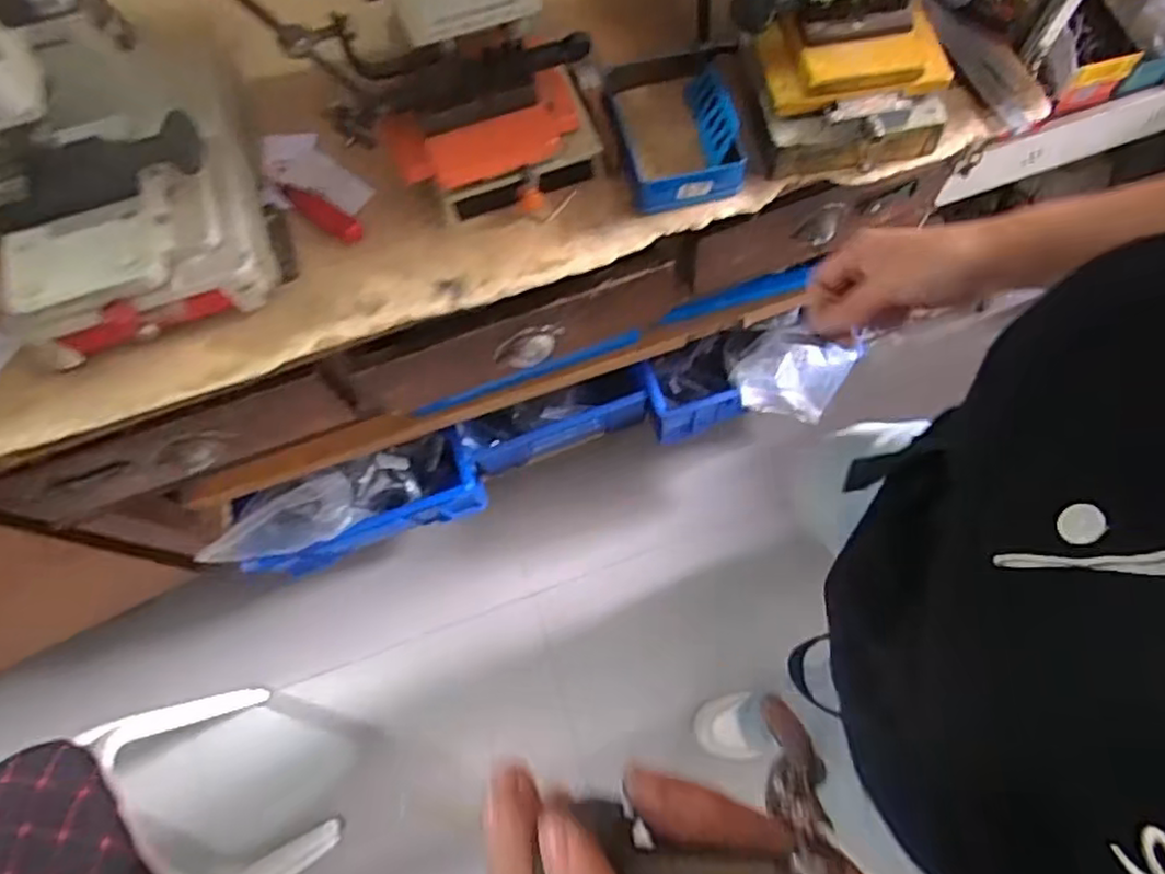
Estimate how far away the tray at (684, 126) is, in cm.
69.9
